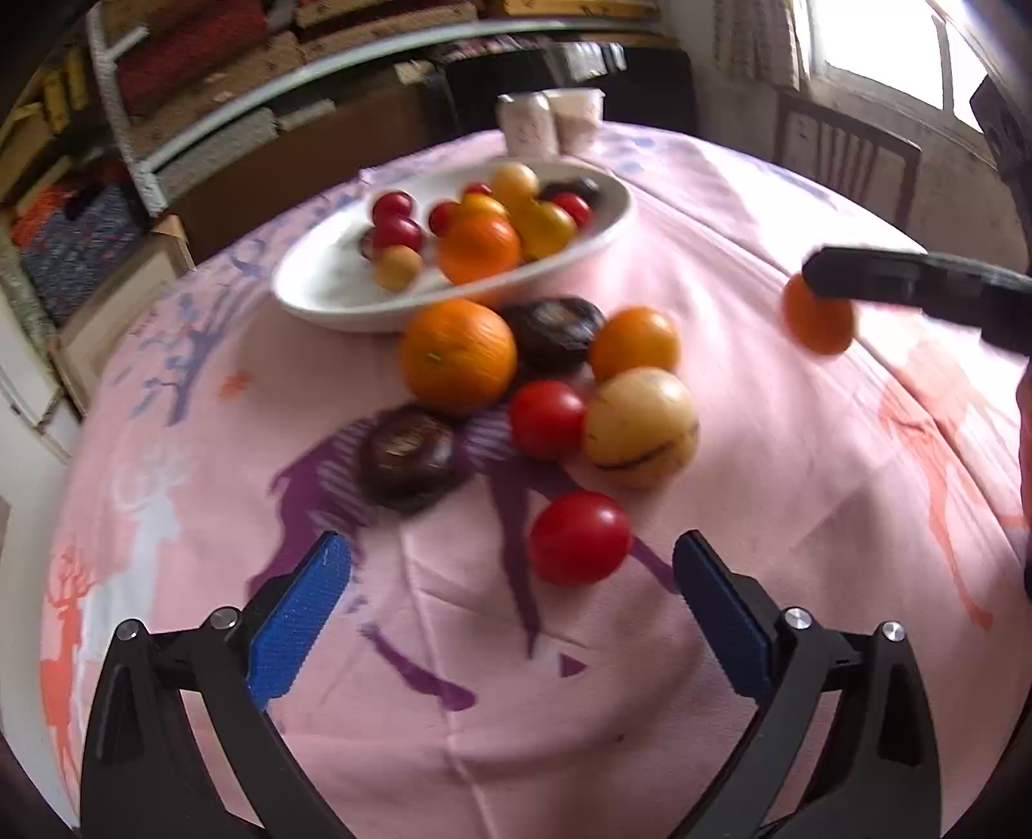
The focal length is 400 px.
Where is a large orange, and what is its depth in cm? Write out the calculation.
Location: (456, 348)
Edge pixels: (400, 357), (516, 357)
Size in pixels = 516 - 400 = 116 px
Physical size: about 4.5 cm
Depth = focal length * physical size / size in pixels = 400 * 4.5 / 116 = 15.5 cm
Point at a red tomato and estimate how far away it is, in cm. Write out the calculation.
Location: (578, 540)
Edge pixels: (528, 549), (630, 528)
Size in pixels = sqrt((630 - 528)^2 + (549 - 528)^2) = 104 px
Physical size: about 3.0 cm
Depth = focal length * physical size / size in pixels = 400 * 3.0 / 104 = 11.5 cm
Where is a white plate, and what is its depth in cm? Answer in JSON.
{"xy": [324, 281], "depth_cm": 25.7}
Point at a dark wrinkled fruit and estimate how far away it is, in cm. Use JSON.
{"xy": [553, 333], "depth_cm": 16.4}
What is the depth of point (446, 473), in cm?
14.1
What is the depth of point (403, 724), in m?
0.095
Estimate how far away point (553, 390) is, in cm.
14.1
